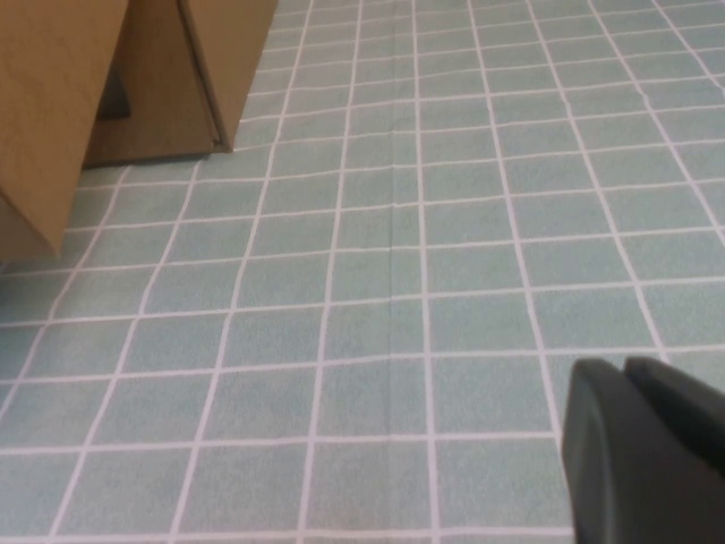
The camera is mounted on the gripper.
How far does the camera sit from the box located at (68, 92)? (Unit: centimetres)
Approximately 30 cm.
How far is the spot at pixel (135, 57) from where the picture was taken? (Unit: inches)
16 in or so.
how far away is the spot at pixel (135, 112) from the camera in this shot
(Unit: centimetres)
Looks like 44 cm.
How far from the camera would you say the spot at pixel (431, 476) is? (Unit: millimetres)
Looks like 257 mm.
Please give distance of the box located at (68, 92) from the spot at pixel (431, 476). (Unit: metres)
Around 0.22 m, point to point.
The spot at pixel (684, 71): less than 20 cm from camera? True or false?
false
